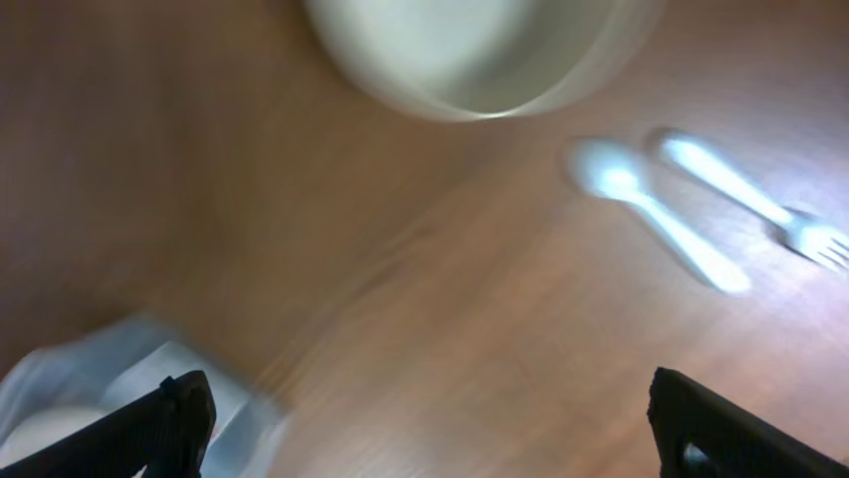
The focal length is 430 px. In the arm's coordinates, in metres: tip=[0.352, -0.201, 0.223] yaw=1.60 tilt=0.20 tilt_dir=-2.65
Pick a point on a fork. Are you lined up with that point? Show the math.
Fork: pixel (812, 238)
Where the gripper would land: (450, 206)
Offset right in the picture ≈ 0.249 m
Offset up in the picture ≈ -0.015 m
Picture right, in the arm's axes = (cos(yaw), sin(yaw)) = (cos(1.60), sin(1.60)) = (-0.029, 1.000)
Picture up, in the arm's axes = (-sin(yaw), cos(yaw)) = (-1.000, -0.029)
Move = offset right × picture right + offset up × picture up = 0.249 × (-0.029, 1.000) + (-0.015) × (-1.000, -0.029) = (0.008, 0.249) m
Goal = tip + move = (0.352, -0.201) + (0.008, 0.249) = (0.360, 0.048) m
Length of the move = √(0.008² + 0.249²) = 0.249 m
Lined up (within 0.02 m)? 0.249 ≥ 0.02, so no
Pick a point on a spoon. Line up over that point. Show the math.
Spoon: pixel (605, 165)
Where the gripper would land: (450, 206)
Offset right in the picture ≈ 0.106 m
Offset up in the picture ≈ 0.032 m
Picture right, in the arm's axes = (cos(yaw), sin(yaw)) = (cos(1.60), sin(1.60)) = (-0.029, 1.000)
Picture up, in the arm's axes = (-sin(yaw), cos(yaw)) = (-1.000, -0.029)
Move = offset right × picture right + offset up × picture up = 0.106 × (-0.029, 1.000) + 0.032 × (-1.000, -0.029) = (-0.035, 0.105) m
Goal = tip + move = (0.352, -0.201) + (-0.035, 0.105) = (0.317, -0.096) m
Length of the move = √((-0.035)² + 0.105²) = 0.111 m
Lined up before the move (within 0.02 m)? 0.111 ≥ 0.02, so no
